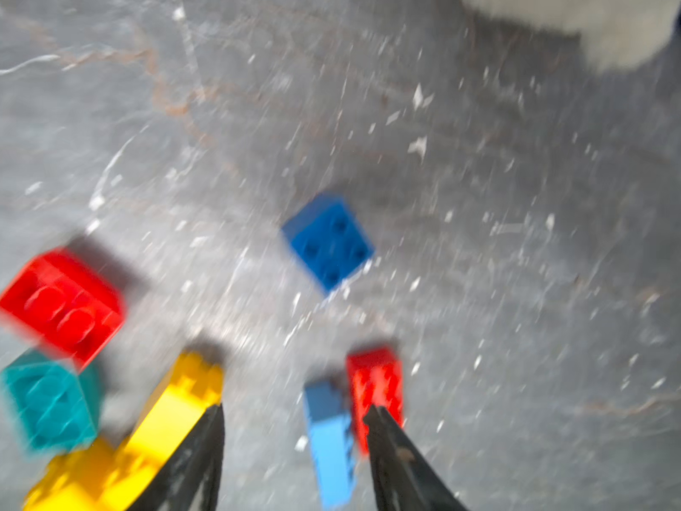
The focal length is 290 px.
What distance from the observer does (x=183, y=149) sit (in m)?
0.138

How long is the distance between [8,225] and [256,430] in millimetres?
183

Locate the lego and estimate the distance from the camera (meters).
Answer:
[57,305], 0.120 meters

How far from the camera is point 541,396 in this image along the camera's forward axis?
0.265m

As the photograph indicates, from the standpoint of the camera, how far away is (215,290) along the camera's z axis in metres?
0.161

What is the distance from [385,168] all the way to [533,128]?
9.7 centimetres

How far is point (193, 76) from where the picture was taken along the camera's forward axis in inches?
5.18

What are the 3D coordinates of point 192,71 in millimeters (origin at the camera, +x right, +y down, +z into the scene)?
(-73, -84, 131)

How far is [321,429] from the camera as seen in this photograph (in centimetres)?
17.1

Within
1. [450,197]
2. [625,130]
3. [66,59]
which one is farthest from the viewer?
[625,130]

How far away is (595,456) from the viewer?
309 millimetres

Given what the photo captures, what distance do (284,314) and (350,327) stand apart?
0.046 m

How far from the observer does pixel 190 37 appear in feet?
0.419

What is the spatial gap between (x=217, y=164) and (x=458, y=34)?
146 millimetres

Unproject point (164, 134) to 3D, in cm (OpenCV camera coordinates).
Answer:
(-9.0, -5.7, 13.4)

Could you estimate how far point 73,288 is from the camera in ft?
0.398

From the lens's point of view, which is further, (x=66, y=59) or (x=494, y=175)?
(x=494, y=175)

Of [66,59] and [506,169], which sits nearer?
[66,59]
